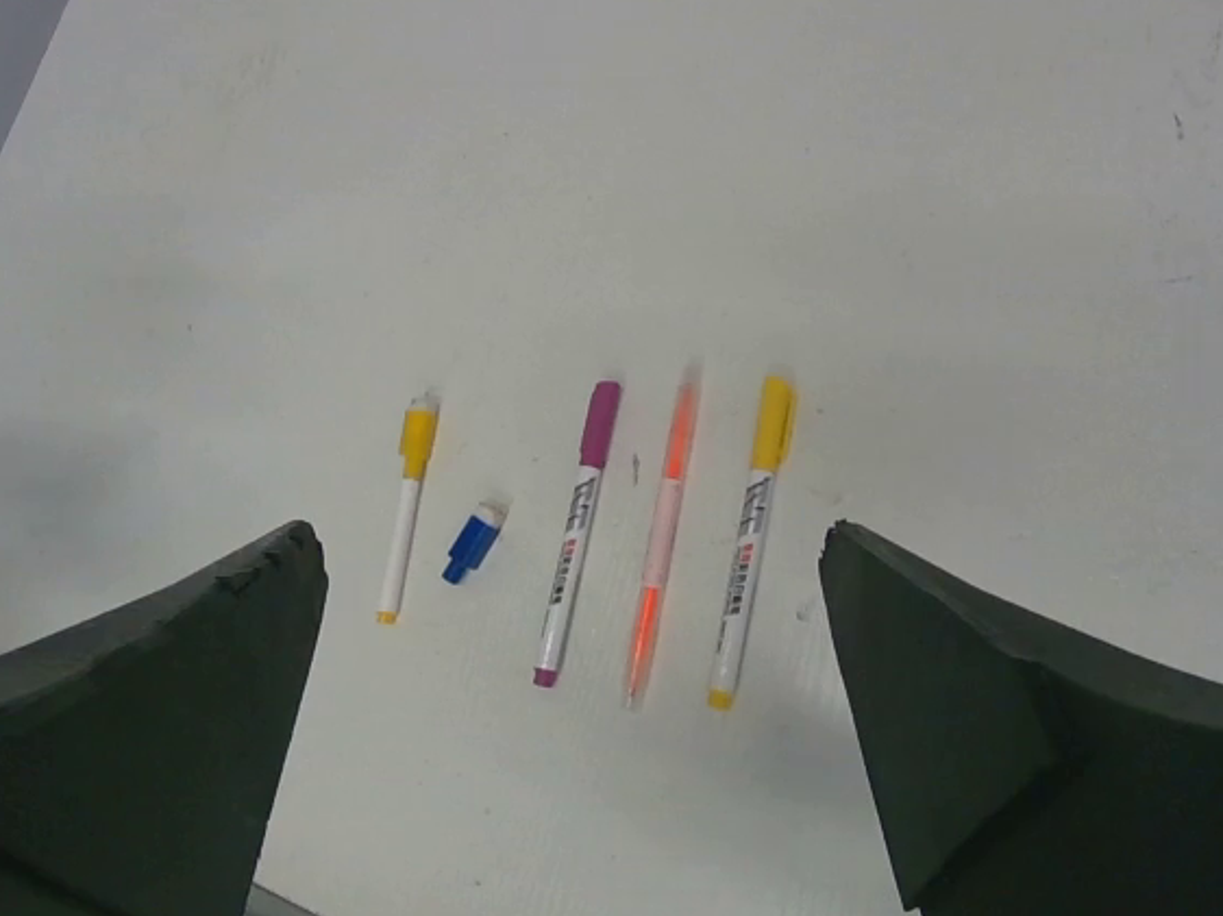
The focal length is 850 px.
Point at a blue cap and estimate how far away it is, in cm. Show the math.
Pixel: (479, 534)
Edges: (449, 582), (496, 506)
Apparent size = sqrt((496 - 449)**2 + (582 - 506)**2) = 89 px
Real size ~ 4.2 cm
Depth = focal length * real size / apparent size = 850 * 4.2 / 89 = 40.1 cm
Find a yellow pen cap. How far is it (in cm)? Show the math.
Pixel: (780, 394)
Edges: (768, 469), (783, 378)
Apparent size = sqrt((783 - 768)**2 + (469 - 378)**2) = 92 px
Real size ~ 4.0 cm
Depth = focal length * real size / apparent size = 850 * 4.0 / 92 = 37.0 cm
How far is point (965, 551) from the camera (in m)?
0.326
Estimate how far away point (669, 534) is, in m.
0.369
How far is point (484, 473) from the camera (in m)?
0.418
